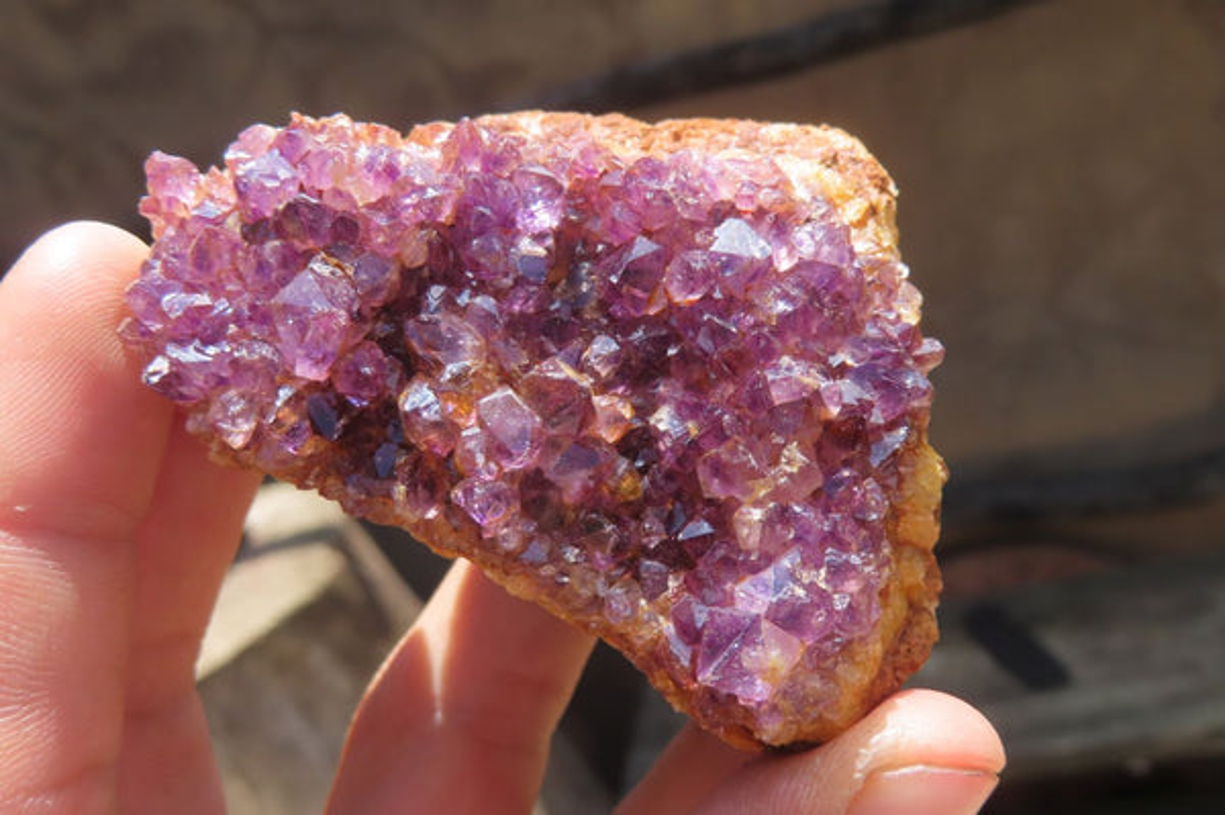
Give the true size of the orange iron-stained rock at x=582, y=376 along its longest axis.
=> roughly 8 cm
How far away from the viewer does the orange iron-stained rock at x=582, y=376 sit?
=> roughly 15 cm
